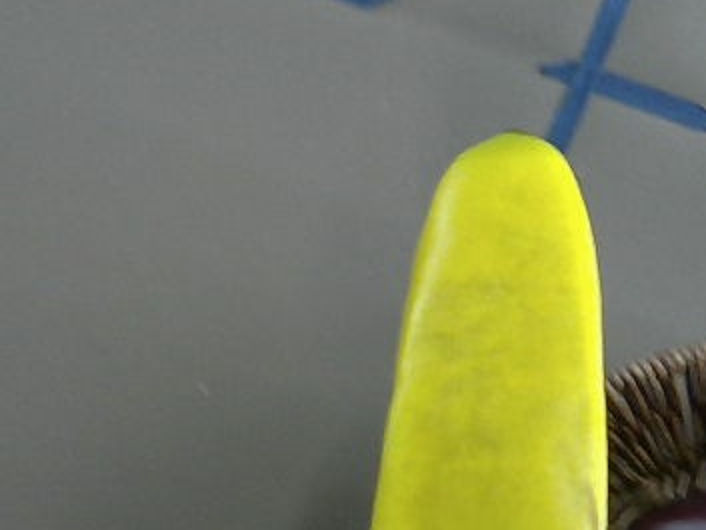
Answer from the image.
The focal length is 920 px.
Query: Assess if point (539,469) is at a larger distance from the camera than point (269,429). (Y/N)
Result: N
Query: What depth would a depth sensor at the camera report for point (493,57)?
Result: 0.379 m
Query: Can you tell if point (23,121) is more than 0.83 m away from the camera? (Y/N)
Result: N
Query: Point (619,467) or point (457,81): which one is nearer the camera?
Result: Point (619,467)
